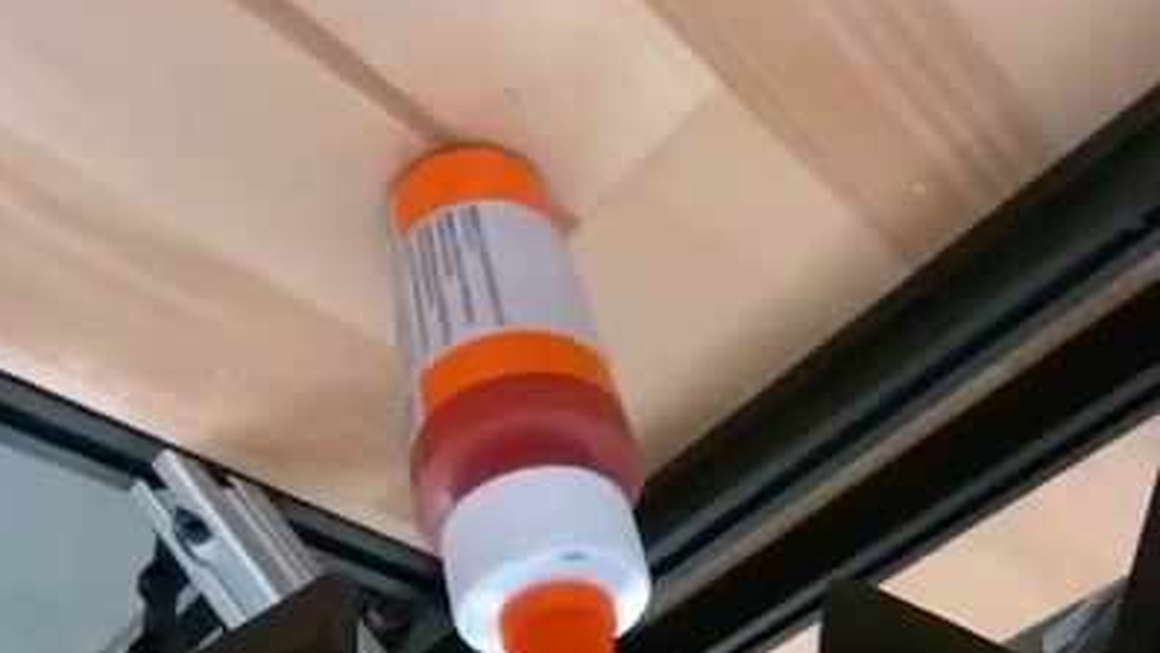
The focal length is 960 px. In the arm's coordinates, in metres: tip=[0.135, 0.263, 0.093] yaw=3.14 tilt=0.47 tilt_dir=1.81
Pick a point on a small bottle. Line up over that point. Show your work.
Small bottle: pixel (525, 464)
Spot straight below the gripper: (538, 350)
Offset right in the picture ≈ -0.004 m
Offset up in the picture ≈ -0.006 m
Picture right, in the arm's axes = (cos(yaw), sin(yaw)) = (cos(3.14), sin(3.14)) = (-1.000, 0.002)
Picture up, in the arm's axes = (-sin(yaw), cos(yaw)) = (-0.002, -1.000)
Move = offset right · picture right + offset up · picture up = -0.004 · (-1.000, 0.002) + (-0.006) · (-0.002, -1.000) = (0.004, 0.006) m
Target = tip + move = (0.135, 0.263) + (0.004, 0.006) = (0.139, 0.269) m
Distance to move = √(0.004² + 0.006²) = 0.007 m
Already lined up (within 0.02 m)? 0.007 < 0.02, so yes
